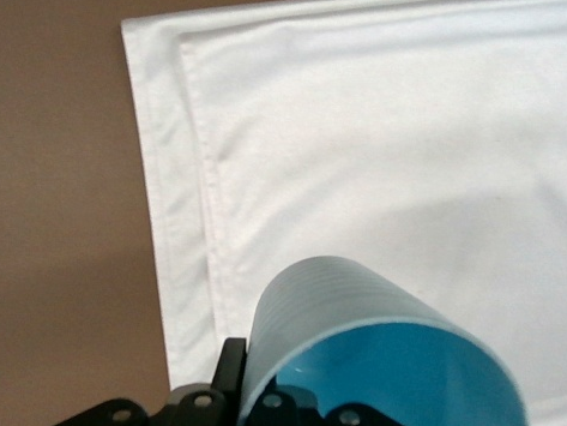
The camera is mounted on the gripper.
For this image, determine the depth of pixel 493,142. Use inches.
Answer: around 15.1 inches
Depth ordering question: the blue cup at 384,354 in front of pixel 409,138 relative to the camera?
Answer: yes
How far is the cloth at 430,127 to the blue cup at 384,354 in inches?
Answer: around 9.3 inches
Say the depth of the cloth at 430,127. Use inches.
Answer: around 14.9 inches
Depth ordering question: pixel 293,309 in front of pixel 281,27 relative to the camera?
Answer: yes
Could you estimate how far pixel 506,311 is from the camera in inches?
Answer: around 15.8 inches
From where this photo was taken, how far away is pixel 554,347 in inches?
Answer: around 16.1 inches
